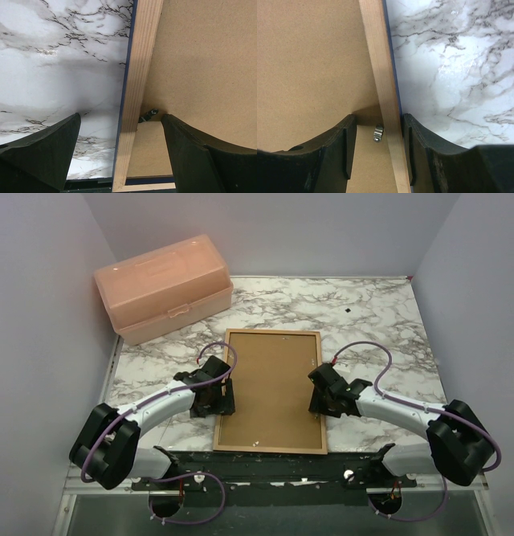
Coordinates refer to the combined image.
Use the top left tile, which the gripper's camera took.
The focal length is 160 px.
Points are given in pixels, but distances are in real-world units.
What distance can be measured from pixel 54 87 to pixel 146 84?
78 millimetres

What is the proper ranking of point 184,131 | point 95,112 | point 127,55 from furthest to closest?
point 95,112
point 127,55
point 184,131

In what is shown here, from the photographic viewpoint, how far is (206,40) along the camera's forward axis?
12.1 centimetres

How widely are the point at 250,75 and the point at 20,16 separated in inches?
7.49

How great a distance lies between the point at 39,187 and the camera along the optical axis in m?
0.080

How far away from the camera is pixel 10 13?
0.330 ft

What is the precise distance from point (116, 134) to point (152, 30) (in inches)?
4.39

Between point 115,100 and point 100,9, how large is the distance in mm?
75

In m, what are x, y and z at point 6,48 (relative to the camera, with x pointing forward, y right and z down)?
(0.111, -0.088, -0.036)

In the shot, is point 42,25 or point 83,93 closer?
point 42,25

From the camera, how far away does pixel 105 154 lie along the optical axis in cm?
18.7

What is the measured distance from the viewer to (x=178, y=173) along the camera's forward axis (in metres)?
0.107

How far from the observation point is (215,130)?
174 mm

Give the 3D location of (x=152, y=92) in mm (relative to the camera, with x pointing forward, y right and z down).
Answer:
(140, 20, -5)

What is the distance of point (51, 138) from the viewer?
0.092 m

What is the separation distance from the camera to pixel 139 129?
16.2 centimetres

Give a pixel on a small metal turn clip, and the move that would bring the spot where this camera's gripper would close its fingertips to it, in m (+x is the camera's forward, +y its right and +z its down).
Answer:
[148, 114], offset (0.003, 0.025, -0.003)

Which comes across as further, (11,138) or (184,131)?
(11,138)
